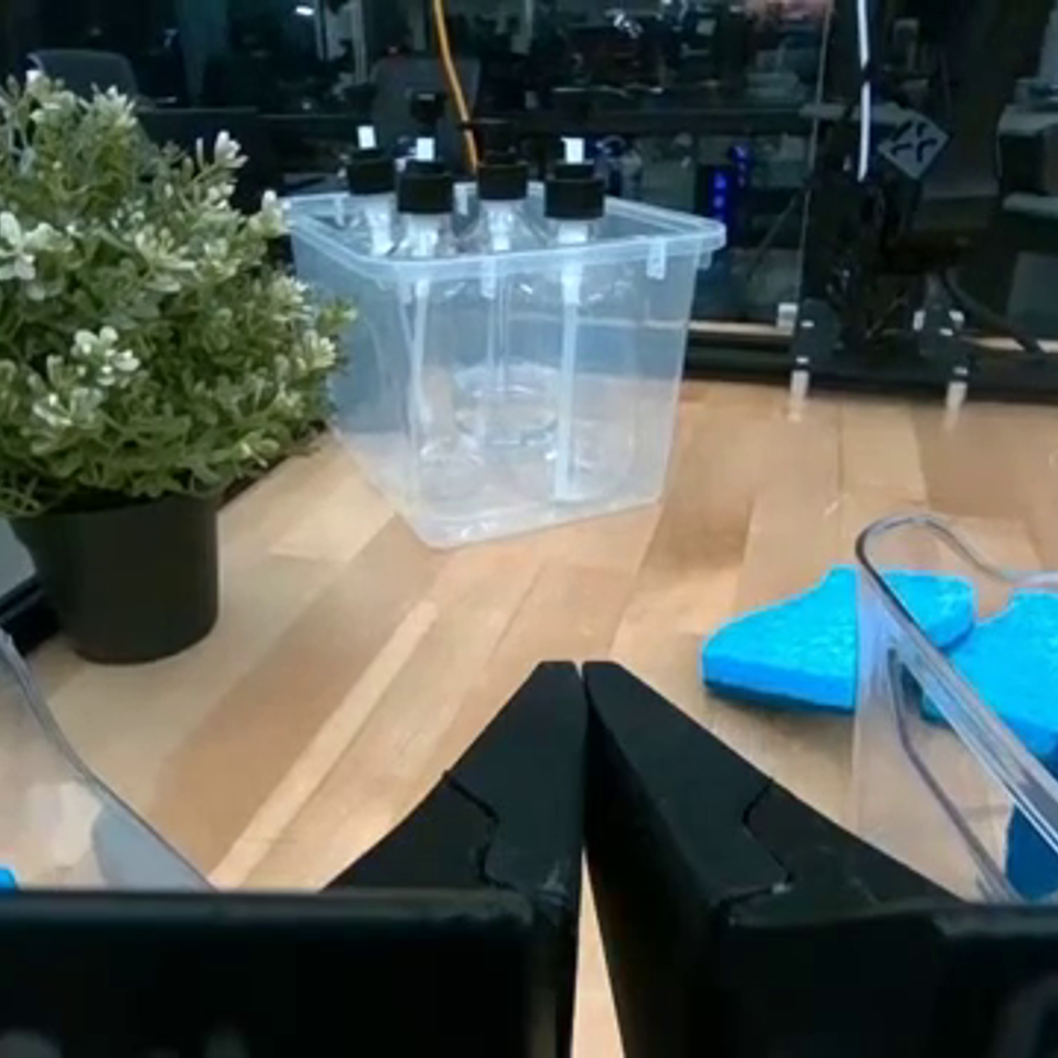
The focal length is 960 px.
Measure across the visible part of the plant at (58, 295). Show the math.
Real size ~ 14.9 cm
Edge pixels: (39, 512), (77, 97)
Size in pixels = sqrt((77 - 39)**2 + (512 - 97)**2) = 417 px
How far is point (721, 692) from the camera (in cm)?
38.0
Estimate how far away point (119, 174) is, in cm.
33.4
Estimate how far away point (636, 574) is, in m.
0.471
